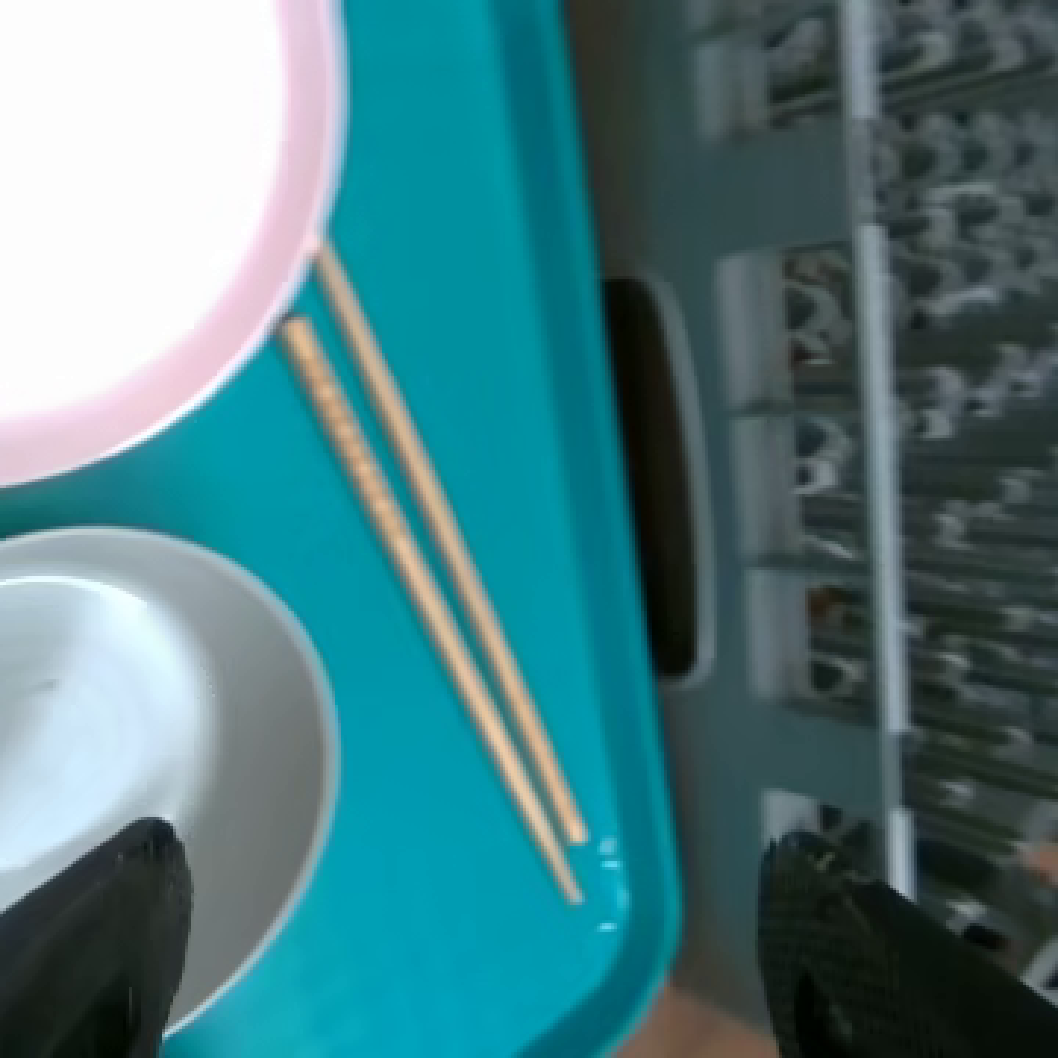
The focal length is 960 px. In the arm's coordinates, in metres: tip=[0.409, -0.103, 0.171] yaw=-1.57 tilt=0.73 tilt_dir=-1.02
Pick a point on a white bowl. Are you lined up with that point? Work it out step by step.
White bowl: at (74, 689)
Spot straight below the gripper: (48, 616)
Offset right in the picture ~ 0.007 m
Offset up in the picture ~ -0.019 m
Picture right, in the arm's axes = (cos(yaw), sin(yaw)) = (cos(-1.57), sin(-1.57)) = (0.001, -1.000)
Picture up, in the arm's axes = (-sin(yaw), cos(yaw)) = (1.000, 0.001)
Move = offset right * picture right + offset up * picture up = 0.007 * (0.001, -1.000) + (-0.019) * (1.000, 0.001) = (-0.019, -0.007) m
Target = tip + move = (0.409, -0.103) + (-0.019, -0.007) = (0.390, -0.110) m
Length of the move = sqrt((-0.019)**2 + (-0.007)**2) = 0.02025 m
Lined up (within 0.02 m)? 0.02025 >= 0.02, so no
